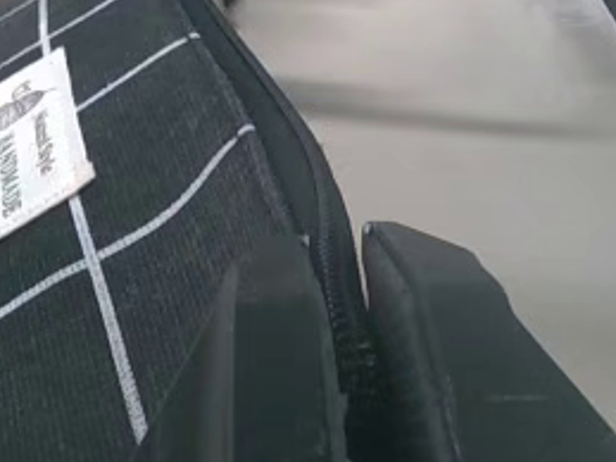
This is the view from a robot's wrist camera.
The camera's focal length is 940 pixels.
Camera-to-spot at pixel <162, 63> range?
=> roughly 170 mm
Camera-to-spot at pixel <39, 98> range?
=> roughly 193 mm
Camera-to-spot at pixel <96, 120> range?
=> roughly 172 mm
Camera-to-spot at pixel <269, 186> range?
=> roughly 129 mm
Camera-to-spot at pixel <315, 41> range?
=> roughly 304 mm
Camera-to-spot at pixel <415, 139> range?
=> roughly 267 mm
